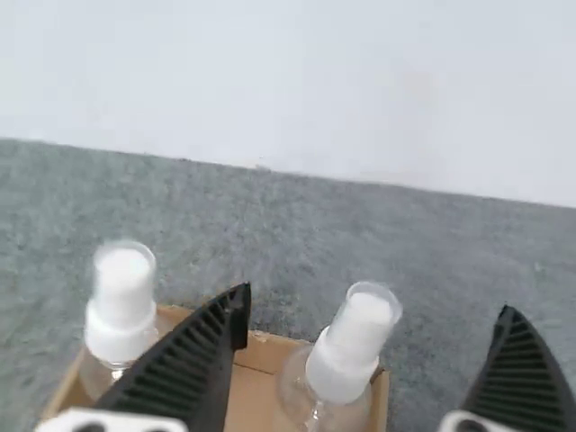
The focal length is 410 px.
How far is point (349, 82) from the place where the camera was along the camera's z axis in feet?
1.034

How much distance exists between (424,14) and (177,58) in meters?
0.182

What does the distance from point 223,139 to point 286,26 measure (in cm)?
11.5

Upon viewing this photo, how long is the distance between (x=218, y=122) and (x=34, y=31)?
0.498 ft

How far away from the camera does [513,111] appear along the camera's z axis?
0.326 meters

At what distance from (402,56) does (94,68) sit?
0.237 meters

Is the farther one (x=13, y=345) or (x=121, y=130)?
(x=121, y=130)

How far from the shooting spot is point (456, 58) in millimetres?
295

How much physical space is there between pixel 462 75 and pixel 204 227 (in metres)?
0.228

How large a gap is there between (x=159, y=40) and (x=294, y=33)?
10.2 centimetres

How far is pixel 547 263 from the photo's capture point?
342 mm

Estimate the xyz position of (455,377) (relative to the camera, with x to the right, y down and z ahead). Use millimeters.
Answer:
(114, 110, 273)

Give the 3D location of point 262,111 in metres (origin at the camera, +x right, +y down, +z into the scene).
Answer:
(-0.018, -0.085, 0.341)

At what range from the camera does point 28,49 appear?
32.2 centimetres

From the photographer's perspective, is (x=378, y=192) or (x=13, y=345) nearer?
(x=13, y=345)

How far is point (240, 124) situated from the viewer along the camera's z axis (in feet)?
1.160

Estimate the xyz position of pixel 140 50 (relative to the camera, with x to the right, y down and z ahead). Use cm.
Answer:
(-10.9, -12.3, 31.3)

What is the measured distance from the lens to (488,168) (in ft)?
1.197

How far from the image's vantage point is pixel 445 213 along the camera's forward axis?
360 mm

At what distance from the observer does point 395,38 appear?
28.9 centimetres
